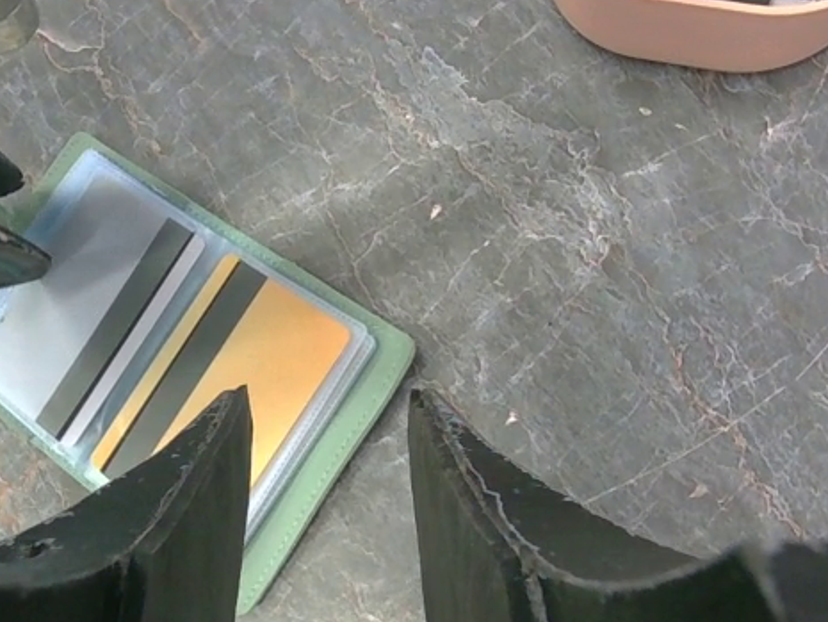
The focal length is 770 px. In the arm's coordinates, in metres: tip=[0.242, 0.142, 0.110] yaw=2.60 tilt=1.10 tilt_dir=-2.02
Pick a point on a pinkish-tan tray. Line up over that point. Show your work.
Pinkish-tan tray: pixel (725, 22)
Where the gripper would land: (394, 434)
Offset right in the image ~ 0.100 m
Offset up in the image ~ 0.111 m
Image right, in the arm's axes = (cos(yaw), sin(yaw)) = (cos(2.60), sin(2.60)) = (-0.857, 0.516)
Image up, in the arm's axes = (-sin(yaw), cos(yaw)) = (-0.516, -0.857)
Move = offset right * image right + offset up * image up = 0.100 * (-0.857, 0.516) + 0.111 * (-0.516, -0.857) = (-0.143, -0.044) m
New position = tip + move = (0.242, 0.142) + (-0.143, -0.044) = (0.099, 0.098) m
Distance to move = sqrt((-0.143)**2 + (-0.044)**2) = 0.150 m
Lined up already (within 0.02 m)? 0.150 >= 0.02, so no
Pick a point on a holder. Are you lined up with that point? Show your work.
Holder: pixel (348, 417)
Where the gripper would land: (394, 434)
Offset right in the image ~ -0.014 m
Offset up in the image ~ 0.006 m
Image right, in the arm's axes = (cos(yaw), sin(yaw)) = (cos(2.60), sin(2.60)) = (-0.857, 0.516)
Image up, in the arm's axes = (-sin(yaw), cos(yaw)) = (-0.516, -0.857)
Move = offset right * image right + offset up * image up = -0.014 * (-0.857, 0.516) + 0.006 * (-0.516, -0.857) = (0.009, -0.012) m
New position = tip + move = (0.242, 0.142) + (0.009, -0.012) = (0.251, 0.130) m
Distance to move = sqrt(0.009**2 + (-0.012)**2) = 0.015 m
Lined up (within 0.02 m)? 0.015 < 0.02, so yes
